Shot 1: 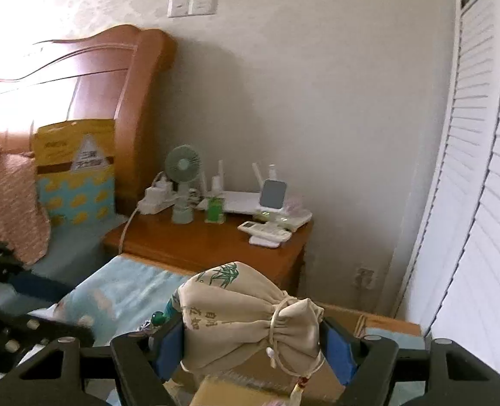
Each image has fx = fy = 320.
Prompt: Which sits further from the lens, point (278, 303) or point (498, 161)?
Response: Point (498, 161)

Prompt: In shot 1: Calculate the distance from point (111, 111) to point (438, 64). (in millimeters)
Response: Approximately 991 mm

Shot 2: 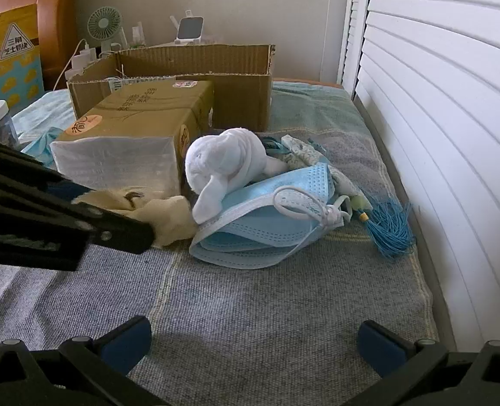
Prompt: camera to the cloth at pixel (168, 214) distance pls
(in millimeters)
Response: Approximately 183 mm

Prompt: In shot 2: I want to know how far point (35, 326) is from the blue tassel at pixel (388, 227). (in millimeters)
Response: Approximately 229 mm

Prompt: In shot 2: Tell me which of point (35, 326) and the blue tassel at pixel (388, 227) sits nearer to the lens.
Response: Point (35, 326)

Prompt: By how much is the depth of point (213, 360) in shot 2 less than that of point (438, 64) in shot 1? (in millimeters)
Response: 591 mm

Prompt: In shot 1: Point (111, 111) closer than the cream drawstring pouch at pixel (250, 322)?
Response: No

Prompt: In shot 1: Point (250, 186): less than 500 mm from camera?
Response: No

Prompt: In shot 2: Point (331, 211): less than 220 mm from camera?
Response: Yes

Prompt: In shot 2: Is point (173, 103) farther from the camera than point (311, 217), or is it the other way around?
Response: Point (173, 103)

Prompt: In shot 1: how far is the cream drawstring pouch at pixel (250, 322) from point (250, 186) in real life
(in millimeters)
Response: Approximately 927 mm

